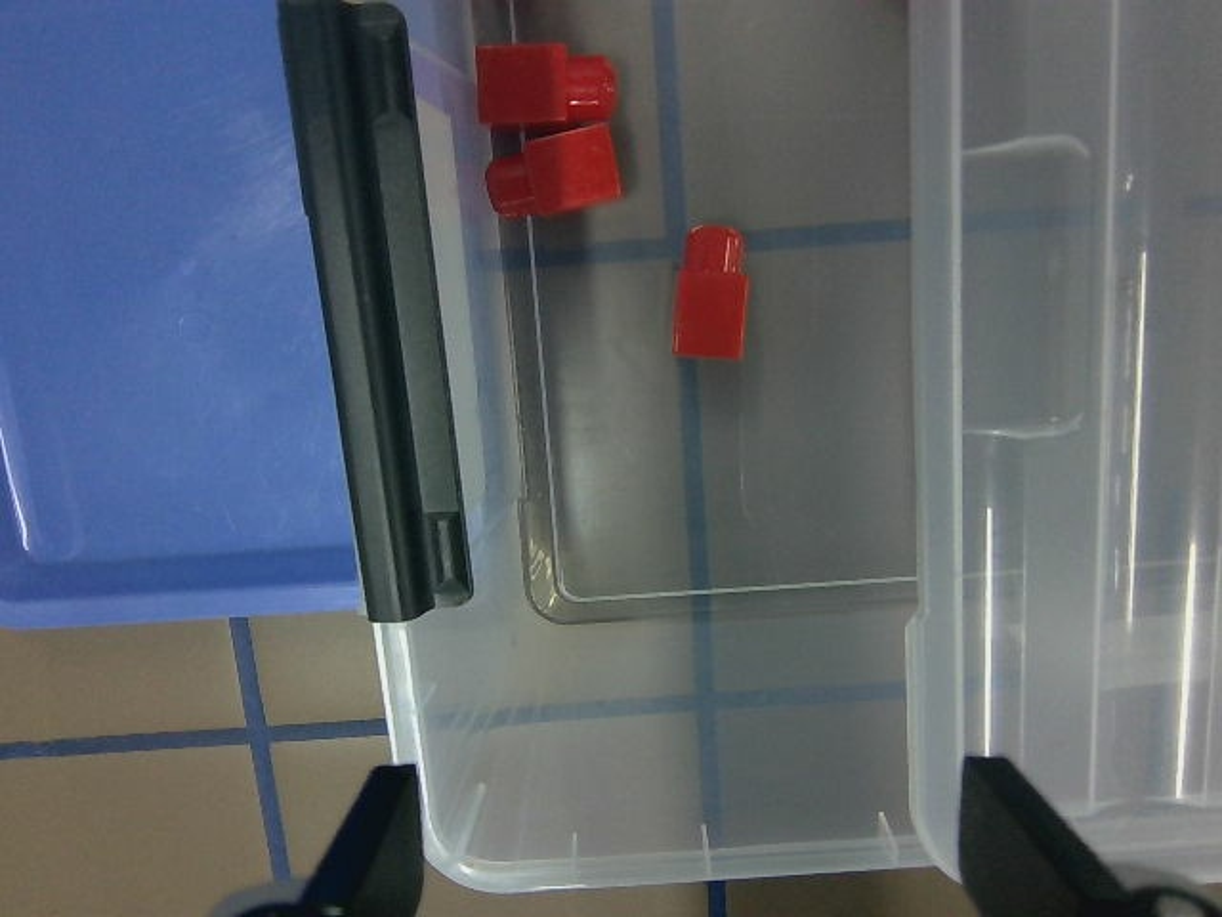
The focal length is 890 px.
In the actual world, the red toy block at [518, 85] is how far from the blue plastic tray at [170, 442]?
Around 240 mm, point to point.
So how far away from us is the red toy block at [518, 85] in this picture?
That's 365 mm.
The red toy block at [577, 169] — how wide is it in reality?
About 30 mm, judging by the image.
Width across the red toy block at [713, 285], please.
It measures about 30 mm.
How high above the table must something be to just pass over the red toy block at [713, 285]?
Its top is 41 mm up.
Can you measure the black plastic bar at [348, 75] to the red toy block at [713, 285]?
The distance is about 184 mm.
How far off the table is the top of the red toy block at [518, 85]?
Its top is 37 mm up.
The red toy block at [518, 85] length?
Best guess, 58 mm.
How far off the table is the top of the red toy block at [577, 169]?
Its top is 38 mm up.
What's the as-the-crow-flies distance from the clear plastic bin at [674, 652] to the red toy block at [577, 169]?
They're about 242 mm apart.
